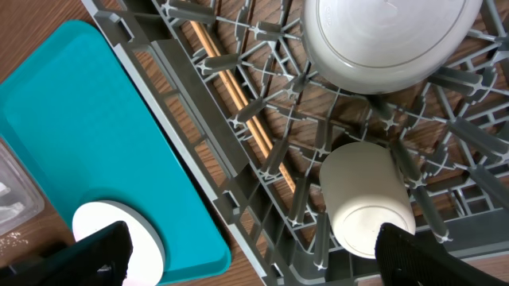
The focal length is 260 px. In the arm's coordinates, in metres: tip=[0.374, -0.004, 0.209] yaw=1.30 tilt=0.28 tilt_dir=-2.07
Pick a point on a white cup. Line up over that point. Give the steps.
White cup: at (361, 179)
Spot straight below the gripper: (304, 108)
Gap right in the picture ≈ 0.053 m
Gap up in the picture ≈ -0.029 m
Picture right, in the arm's axes = (cos(yaw), sin(yaw)) = (cos(1.30), sin(1.30)) = (0.267, 0.964)
Picture up, in the arm's axes = (-sin(yaw), cos(yaw)) = (-0.964, 0.267)
Move = gap right · picture right + gap up · picture up = 0.053 · (0.267, 0.964) + (-0.029) · (-0.964, 0.267) = (0.042, 0.043) m
New position = tip + move = (0.374, -0.004) + (0.042, 0.043) = (0.416, 0.039) m
Distance to move = √(0.042² + 0.043²) = 0.060 m
Lined up already (within 0.02 m)? 0.060 ≥ 0.02, so no
